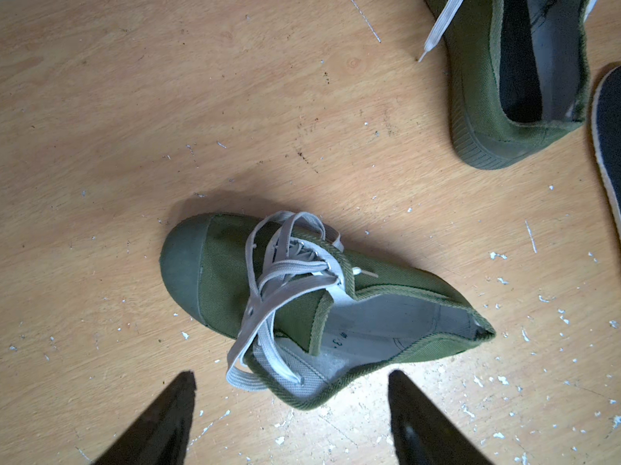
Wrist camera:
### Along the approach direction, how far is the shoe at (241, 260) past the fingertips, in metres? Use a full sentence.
The forward distance from the fingertips along the approach axis to the shoe at (241, 260) is 0.107 m.

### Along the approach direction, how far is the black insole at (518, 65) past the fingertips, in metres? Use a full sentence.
The forward distance from the fingertips along the approach axis to the black insole at (518, 65) is 0.208 m.

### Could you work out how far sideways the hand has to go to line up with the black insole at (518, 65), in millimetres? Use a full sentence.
The TCP must translate sideways to align with the black insole at (518, 65), by 210 mm to the right.

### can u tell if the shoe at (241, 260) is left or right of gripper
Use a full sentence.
To grasp the shoe at (241, 260), the jaws have to slide left.

